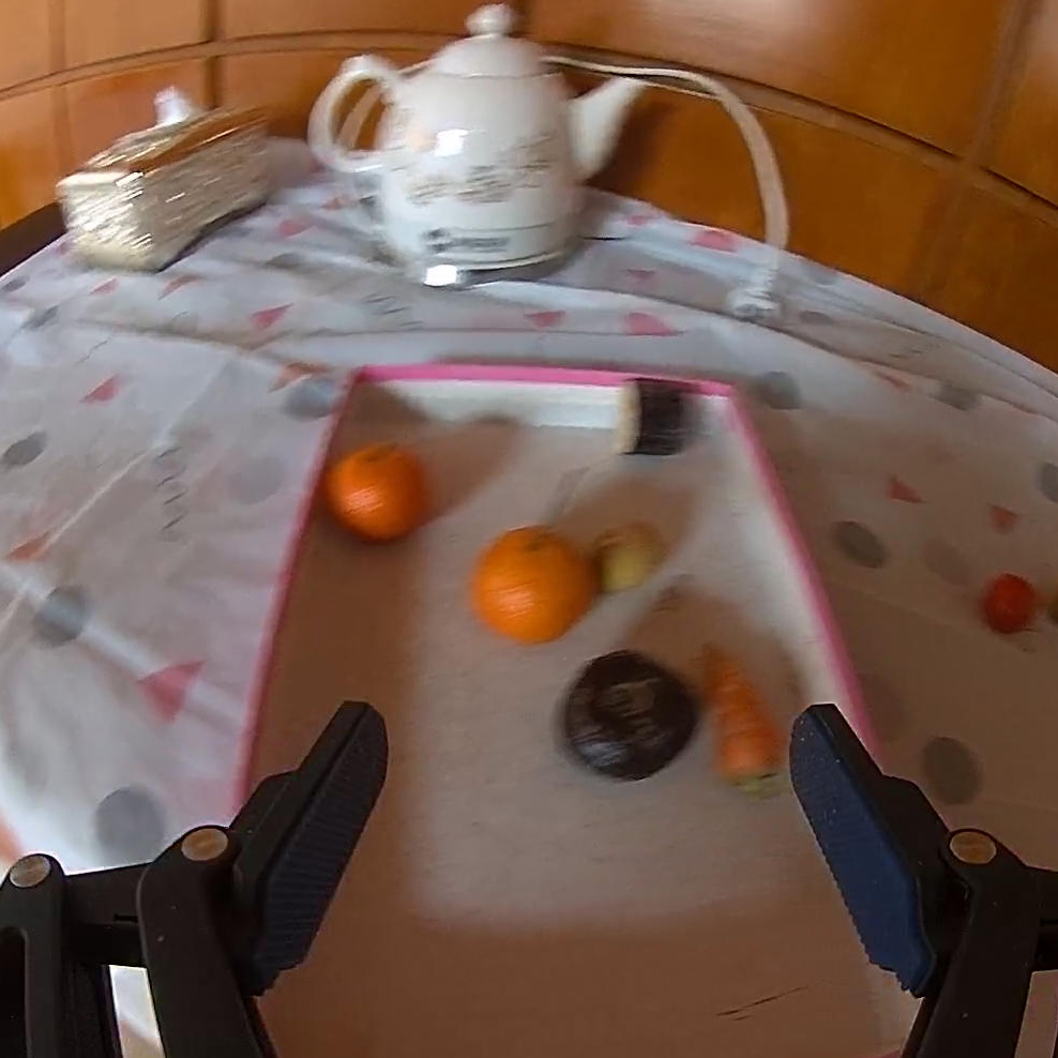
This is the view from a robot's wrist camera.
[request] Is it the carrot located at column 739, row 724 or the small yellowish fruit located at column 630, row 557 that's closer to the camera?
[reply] It looks like the carrot is nearer.
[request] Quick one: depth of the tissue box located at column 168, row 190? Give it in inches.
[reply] The camera is 15 in from the tissue box located at column 168, row 190.
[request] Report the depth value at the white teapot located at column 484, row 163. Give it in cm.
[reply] I'd say 37 cm.
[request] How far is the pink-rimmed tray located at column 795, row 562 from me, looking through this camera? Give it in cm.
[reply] About 25 cm from the camera.
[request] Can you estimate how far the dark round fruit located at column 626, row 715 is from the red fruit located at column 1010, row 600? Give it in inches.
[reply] ~8 in
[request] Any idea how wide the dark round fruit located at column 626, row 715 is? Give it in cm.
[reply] 4 cm wide.
